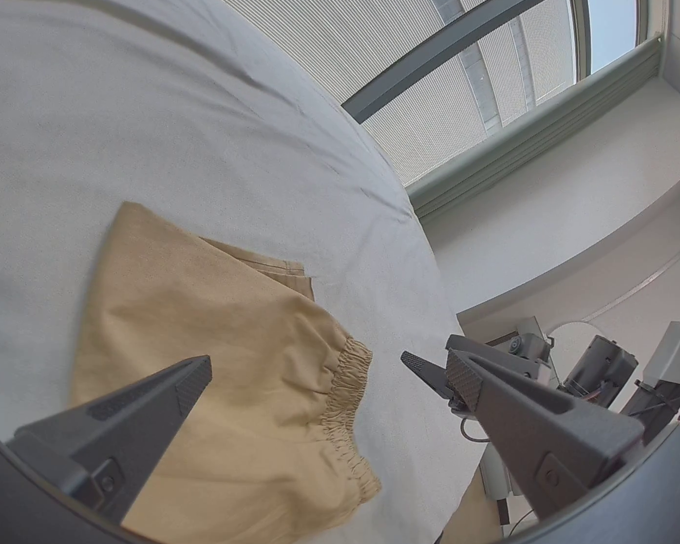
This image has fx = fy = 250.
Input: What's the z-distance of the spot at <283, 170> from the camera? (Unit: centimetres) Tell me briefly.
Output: The spot at <283, 170> sits 37.8 centimetres from the camera.
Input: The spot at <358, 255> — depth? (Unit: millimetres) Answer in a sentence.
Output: Measured from the camera, the spot at <358, 255> is 470 millimetres away.
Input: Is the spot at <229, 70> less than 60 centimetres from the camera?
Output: Yes
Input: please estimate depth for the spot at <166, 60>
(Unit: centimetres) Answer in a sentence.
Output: Seen from the camera, the spot at <166, 60> lies at a depth of 23.3 centimetres.
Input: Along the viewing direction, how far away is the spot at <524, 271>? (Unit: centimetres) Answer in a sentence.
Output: From the viewpoint of this photo, the spot at <524, 271> is 151.5 centimetres away.
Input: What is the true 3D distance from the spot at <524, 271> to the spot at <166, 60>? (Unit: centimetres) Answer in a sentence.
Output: The direct distance between the spot at <524, 271> and the spot at <166, 60> works out to 200.6 centimetres.
